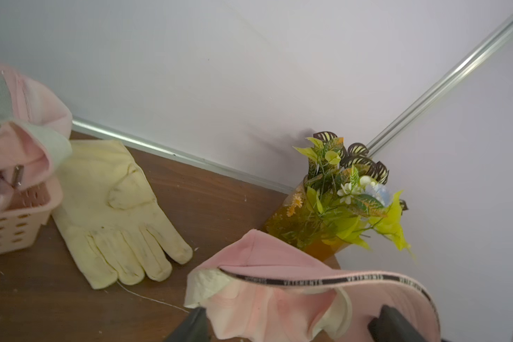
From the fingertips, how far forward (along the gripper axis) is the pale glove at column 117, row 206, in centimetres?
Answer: 23.1
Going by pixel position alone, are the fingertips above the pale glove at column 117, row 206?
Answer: no
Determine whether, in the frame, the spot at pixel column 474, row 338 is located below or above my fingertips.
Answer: below
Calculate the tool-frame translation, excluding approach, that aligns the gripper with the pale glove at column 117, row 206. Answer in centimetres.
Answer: left by 25.4, then down by 10.1
